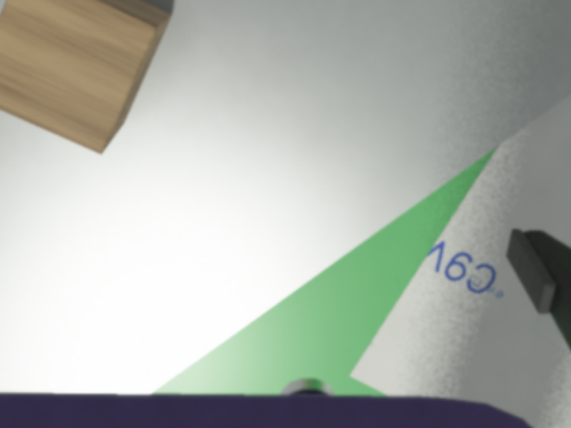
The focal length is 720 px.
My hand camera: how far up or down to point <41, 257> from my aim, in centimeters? 10.5 cm down
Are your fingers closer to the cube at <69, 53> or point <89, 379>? The cube at <69, 53>
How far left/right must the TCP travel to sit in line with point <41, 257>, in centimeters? 6.6 cm to the left
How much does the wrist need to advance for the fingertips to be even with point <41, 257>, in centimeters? About 13.9 cm
